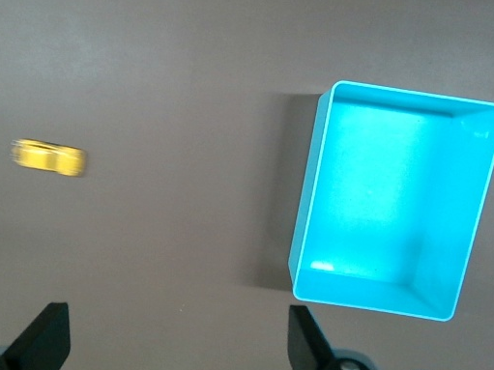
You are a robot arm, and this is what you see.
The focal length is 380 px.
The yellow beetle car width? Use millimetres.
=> The yellow beetle car measures 45 mm across.
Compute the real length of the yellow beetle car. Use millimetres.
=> The real-world length of the yellow beetle car comes to approximately 129 mm.
